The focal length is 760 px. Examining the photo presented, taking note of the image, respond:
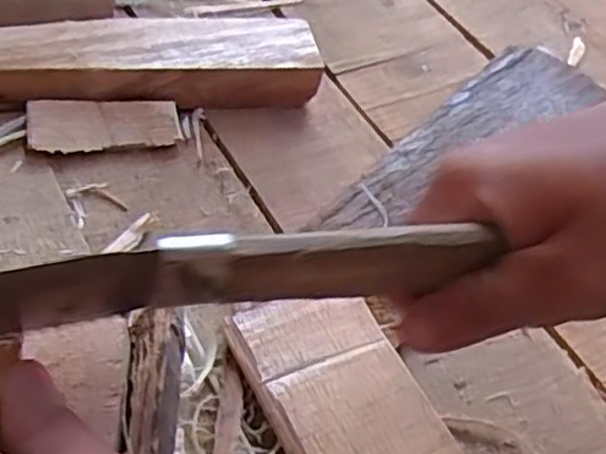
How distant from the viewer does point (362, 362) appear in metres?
0.310

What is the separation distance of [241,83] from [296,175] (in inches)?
2.42

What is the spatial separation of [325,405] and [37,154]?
195mm

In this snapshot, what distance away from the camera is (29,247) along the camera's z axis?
0.341 meters

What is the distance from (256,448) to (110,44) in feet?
0.758

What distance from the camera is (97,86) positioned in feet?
1.297

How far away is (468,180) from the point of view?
0.225 meters

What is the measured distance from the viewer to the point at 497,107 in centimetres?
44.4

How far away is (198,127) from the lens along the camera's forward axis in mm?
414

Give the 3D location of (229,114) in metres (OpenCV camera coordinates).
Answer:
(-0.042, -0.064, 0.426)

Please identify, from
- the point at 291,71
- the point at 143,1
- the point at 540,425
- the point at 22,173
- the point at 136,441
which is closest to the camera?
the point at 136,441

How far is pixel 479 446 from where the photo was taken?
0.319m

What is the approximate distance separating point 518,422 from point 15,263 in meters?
0.230

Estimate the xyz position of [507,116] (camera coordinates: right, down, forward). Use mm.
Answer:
(113, -62, 438)

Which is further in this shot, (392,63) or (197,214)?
(392,63)

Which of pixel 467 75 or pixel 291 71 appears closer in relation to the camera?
pixel 291 71

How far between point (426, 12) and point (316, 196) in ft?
0.668

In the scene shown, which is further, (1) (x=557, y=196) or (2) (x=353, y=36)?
(2) (x=353, y=36)

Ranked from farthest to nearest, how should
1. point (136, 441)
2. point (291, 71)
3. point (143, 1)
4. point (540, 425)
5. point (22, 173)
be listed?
point (143, 1), point (291, 71), point (22, 173), point (540, 425), point (136, 441)

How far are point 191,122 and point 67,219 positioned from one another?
0.315 feet

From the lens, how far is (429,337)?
234 millimetres

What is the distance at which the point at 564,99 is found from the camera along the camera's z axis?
460 mm

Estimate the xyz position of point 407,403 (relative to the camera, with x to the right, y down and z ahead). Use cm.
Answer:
(4.0, 6.9, 30.4)
